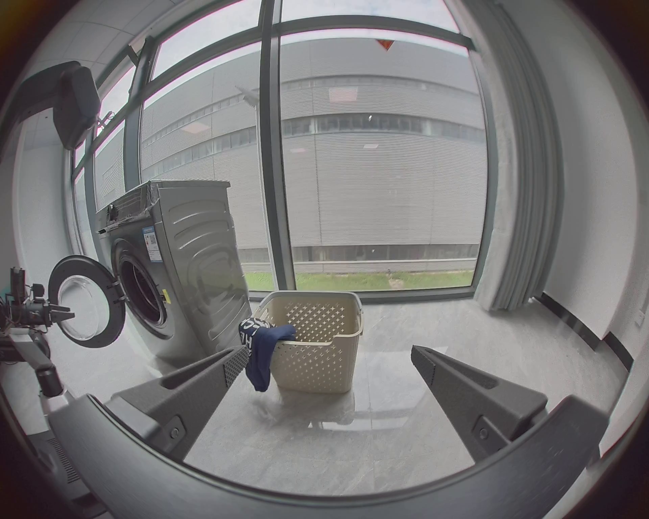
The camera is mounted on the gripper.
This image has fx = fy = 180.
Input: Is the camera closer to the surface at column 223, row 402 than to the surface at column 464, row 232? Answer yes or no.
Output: yes
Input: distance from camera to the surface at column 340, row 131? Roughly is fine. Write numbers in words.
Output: ninety-one centimetres
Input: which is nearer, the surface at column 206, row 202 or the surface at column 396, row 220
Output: the surface at column 206, row 202
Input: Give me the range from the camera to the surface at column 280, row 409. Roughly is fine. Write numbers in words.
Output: fifty-four centimetres
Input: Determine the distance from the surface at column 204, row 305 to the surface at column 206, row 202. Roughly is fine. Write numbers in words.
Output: thirty-eight centimetres
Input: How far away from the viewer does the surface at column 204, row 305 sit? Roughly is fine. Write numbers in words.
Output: fifty-six centimetres
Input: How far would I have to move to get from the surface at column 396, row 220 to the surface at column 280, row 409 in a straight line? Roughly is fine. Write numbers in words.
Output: one hundred seventeen centimetres
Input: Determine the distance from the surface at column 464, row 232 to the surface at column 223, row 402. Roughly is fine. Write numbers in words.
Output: one hundred seventy centimetres
